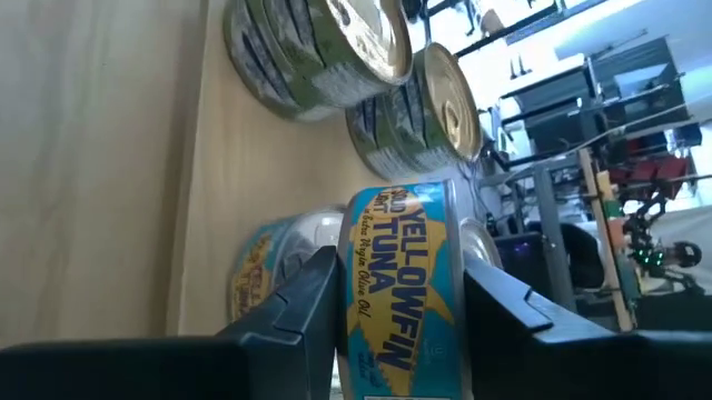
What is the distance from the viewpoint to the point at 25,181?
0.146 metres

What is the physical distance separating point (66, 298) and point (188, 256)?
0.177ft

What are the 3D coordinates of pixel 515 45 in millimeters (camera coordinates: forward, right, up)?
(3778, 1600, 1640)

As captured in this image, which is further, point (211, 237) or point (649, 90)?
point (649, 90)

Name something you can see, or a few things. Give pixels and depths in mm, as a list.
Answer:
- yellowfin tuna tin (403, 289): 87 mm
- like tin (273, 261): 142 mm
- shelf (211, 167): 164 mm

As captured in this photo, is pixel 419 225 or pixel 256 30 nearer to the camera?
pixel 419 225

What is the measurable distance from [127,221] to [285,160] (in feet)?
0.270

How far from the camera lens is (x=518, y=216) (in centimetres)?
301.2

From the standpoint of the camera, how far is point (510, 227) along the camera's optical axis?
2979mm

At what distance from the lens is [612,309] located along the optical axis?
2309 mm

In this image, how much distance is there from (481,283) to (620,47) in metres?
4.170

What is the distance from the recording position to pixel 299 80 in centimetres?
17.6

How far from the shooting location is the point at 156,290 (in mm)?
175

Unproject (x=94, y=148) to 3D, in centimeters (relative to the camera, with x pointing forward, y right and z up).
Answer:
(16.7, -12.6, 2.4)

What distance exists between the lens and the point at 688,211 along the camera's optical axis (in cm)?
334.8

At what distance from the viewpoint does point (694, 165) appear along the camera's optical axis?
10.594 ft

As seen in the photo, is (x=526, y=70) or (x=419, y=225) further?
(x=526, y=70)

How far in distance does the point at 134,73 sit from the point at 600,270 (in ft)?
9.736
